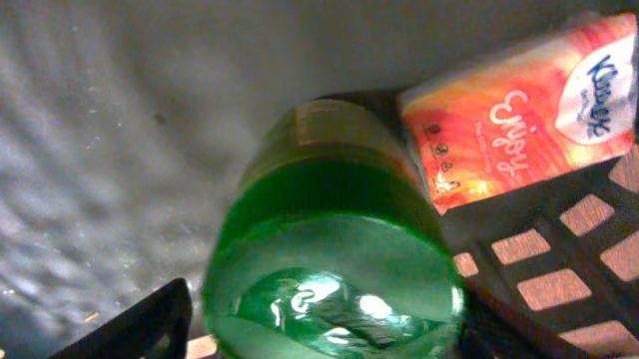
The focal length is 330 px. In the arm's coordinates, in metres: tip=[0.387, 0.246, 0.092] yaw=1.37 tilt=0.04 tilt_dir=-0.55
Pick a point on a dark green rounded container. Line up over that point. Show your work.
Dark green rounded container: pixel (331, 285)
Where the gripper would land: (317, 294)
Offset right in the picture ≈ 0.004 m
Offset up in the picture ≈ 0.019 m
Picture right, in the arm's axes = (cos(yaw), sin(yaw)) = (cos(1.37), sin(1.37)) = (0.199, 0.980)
Picture up, in the arm's axes = (-sin(yaw), cos(yaw)) = (-0.980, 0.199)
Move = offset right * picture right + offset up * picture up = 0.004 * (0.199, 0.980) + 0.019 * (-0.980, 0.199) = (-0.018, 0.008) m
New position = tip + move = (0.387, 0.246) + (-0.018, 0.008) = (0.369, 0.254) m
Distance to move = sqrt((-0.018)^2 + 0.008^2) = 0.01970 m
Lined up before moving (within 0.02 m)? 0.01970 < 0.02, so yes
